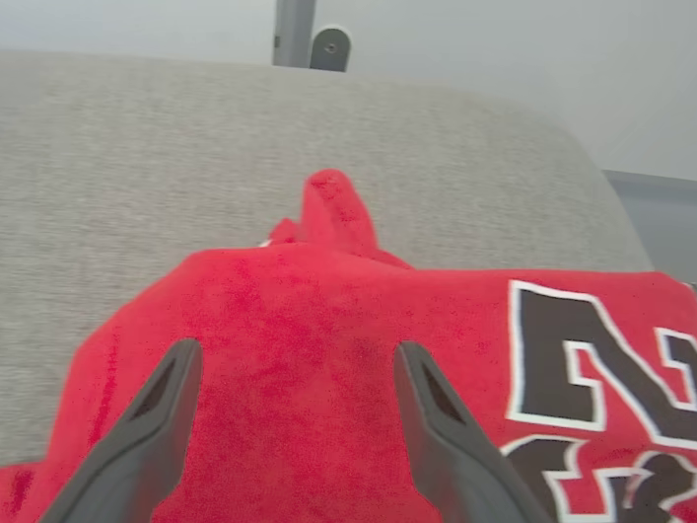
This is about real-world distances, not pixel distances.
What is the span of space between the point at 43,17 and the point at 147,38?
0.319 feet

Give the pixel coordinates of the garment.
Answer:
(312,427)

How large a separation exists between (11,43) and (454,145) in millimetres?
452

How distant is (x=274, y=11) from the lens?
0.482 m

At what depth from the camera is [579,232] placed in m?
0.282

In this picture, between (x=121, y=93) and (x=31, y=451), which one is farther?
(x=121, y=93)

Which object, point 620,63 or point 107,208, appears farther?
point 620,63

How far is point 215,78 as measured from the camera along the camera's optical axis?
1.015 ft

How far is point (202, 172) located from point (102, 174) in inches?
1.94

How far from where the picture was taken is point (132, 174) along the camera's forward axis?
0.775ft

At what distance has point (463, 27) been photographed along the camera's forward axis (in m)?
0.561

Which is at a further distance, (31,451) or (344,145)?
(344,145)

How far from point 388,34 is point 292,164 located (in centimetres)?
35.7

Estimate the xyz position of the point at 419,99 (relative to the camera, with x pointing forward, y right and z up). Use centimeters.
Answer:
(33.9, 4.6, 10.7)

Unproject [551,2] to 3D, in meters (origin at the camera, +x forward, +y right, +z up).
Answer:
(0.549, 0.208, 0.267)

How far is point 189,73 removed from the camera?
309 mm

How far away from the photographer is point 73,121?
0.843 ft

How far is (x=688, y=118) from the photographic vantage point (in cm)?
67.2
